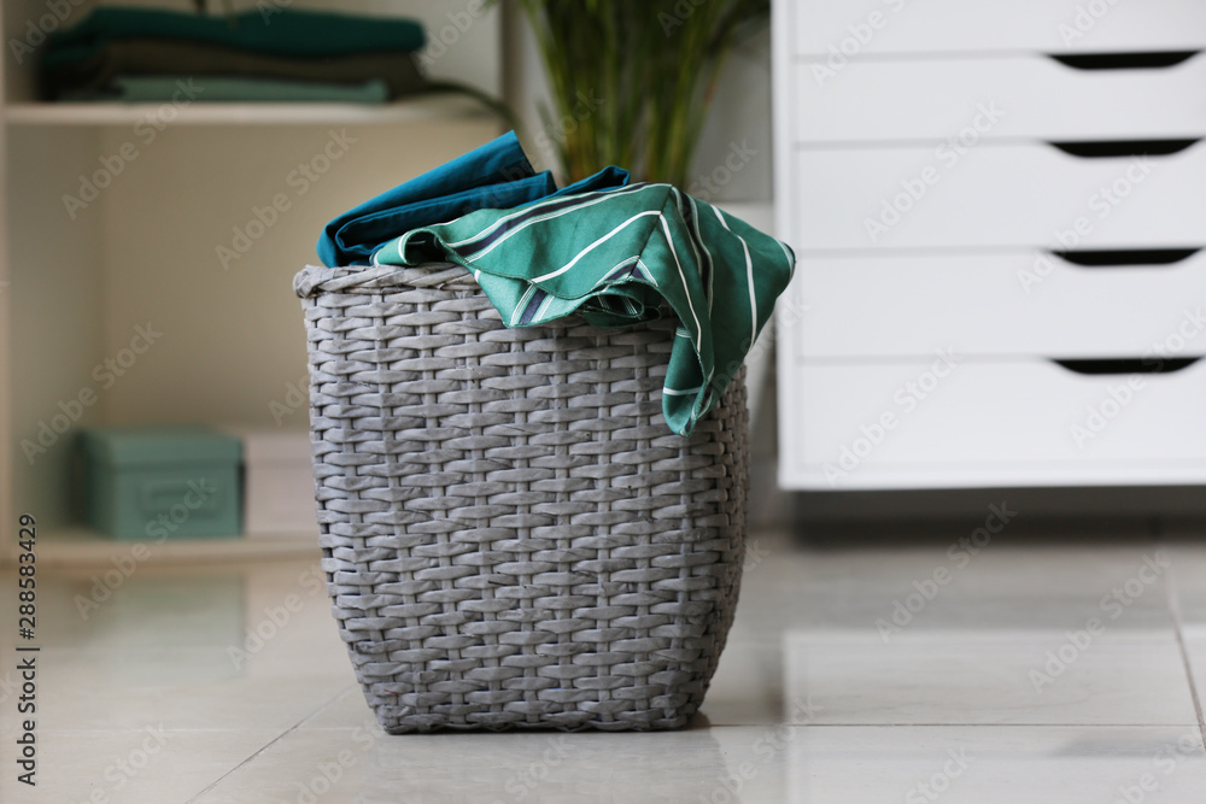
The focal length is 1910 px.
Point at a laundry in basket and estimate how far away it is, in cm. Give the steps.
Pixel: (536, 449)
Edge pixels: (511, 135), (516, 723)
Apparent span = sqrt((516 - 511)^2 + (723 - 135)^2) = 588 px
Physical span: about 55.7 cm
Depth = focal length * physical span / apparent span = 1910 * 55.7 / 588 = 180.9 cm
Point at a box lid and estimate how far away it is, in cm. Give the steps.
Pixel: (158, 445)
Edge pixels: (80, 444), (241, 447)
Apparent span = sqrt((241 - 80)^2 + (447 - 444)^2) = 161 px
Physical span: about 24.4 cm
Depth = focal length * physical span / apparent span = 1910 * 24.4 / 161 = 289.5 cm
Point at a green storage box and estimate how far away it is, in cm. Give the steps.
Pixel: (161, 482)
Edge pixels: (83, 474), (239, 489)
Apparent span = sqrt((239 - 83)^2 + (489 - 474)^2) = 157 px
Physical span: about 23.7 cm
Depth = focal length * physical span / apparent span = 1910 * 23.7 / 157 = 288.3 cm
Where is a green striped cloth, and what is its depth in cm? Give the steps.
Pixel: (622, 275)
Edge pixels: (387, 242), (771, 307)
Apparent span = sqrt((771 - 387)^2 + (307 - 242)^2) = 389 px
Physical span: about 36.1 cm
Depth = focal length * physical span / apparent span = 1910 * 36.1 / 389 = 177.3 cm
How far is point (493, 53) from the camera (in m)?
3.178
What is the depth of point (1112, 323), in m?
2.724
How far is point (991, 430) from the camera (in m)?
2.749
